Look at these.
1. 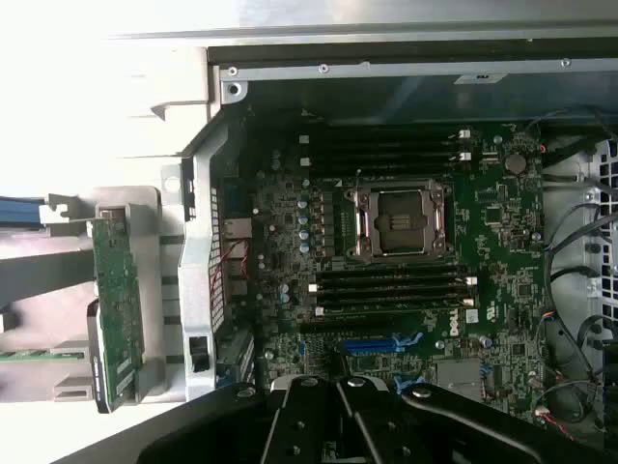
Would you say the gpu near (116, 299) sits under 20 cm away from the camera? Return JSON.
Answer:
{"estimate": false}
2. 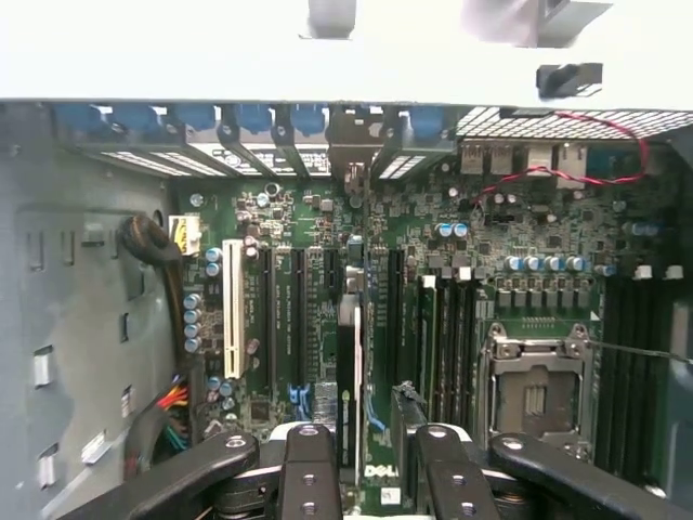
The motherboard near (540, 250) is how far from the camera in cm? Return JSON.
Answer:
{"estimate_cm": 27.5}
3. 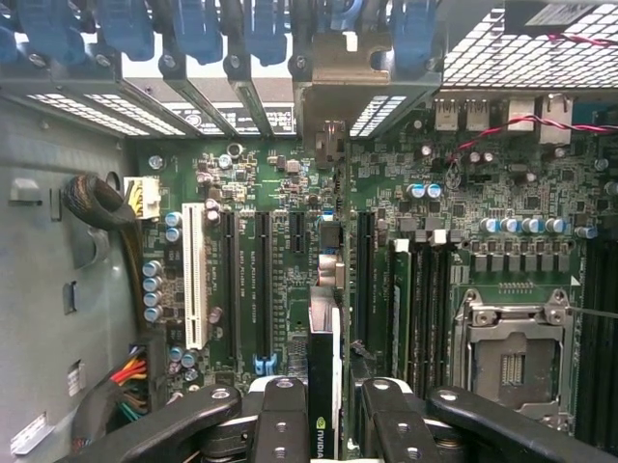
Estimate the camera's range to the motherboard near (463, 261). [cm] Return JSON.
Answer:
{"estimate_cm": 23.4}
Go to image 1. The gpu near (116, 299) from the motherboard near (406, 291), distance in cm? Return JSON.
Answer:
{"estimate_cm": 25.6}
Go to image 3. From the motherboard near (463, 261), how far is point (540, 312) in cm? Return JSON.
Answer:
{"estimate_cm": 5.8}
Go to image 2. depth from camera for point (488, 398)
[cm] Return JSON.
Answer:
{"estimate_cm": 27.9}
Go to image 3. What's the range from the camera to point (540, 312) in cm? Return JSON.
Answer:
{"estimate_cm": 23.5}
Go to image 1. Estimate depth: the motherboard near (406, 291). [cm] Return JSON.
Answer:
{"estimate_cm": 36.0}
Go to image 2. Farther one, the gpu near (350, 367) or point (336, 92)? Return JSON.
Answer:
{"estimate": "gpu near (350, 367)"}
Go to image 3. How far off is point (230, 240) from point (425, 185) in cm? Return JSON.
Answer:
{"estimate_cm": 12.2}
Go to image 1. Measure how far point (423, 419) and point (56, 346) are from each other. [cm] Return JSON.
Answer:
{"estimate_cm": 37.6}
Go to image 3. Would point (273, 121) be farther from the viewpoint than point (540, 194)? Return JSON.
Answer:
{"estimate": false}
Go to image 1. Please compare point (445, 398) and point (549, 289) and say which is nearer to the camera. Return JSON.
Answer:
{"estimate": "point (445, 398)"}
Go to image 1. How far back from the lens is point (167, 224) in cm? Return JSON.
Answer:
{"estimate_cm": 37.5}
